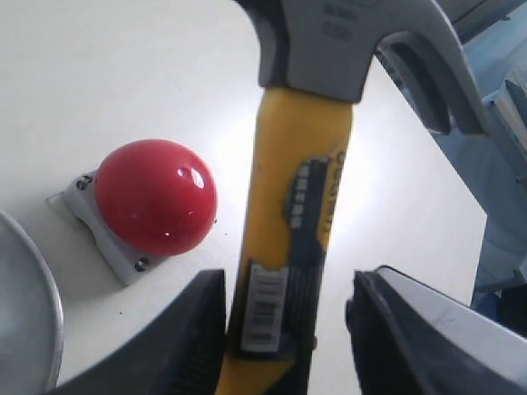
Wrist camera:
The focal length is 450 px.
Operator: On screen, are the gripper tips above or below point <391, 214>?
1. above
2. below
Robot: 2
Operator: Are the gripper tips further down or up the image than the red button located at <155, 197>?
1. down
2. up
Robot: 1
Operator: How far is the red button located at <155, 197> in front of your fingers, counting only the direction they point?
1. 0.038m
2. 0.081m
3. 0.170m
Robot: 3
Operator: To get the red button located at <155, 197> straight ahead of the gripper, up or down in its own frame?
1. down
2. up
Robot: 1
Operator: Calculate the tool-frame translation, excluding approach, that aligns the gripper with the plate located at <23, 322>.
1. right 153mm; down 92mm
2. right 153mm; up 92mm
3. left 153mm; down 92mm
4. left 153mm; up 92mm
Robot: 3
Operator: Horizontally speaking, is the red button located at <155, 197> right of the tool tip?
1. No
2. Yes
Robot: 1
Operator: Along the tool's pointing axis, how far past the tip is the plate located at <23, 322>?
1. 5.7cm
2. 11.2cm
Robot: 2
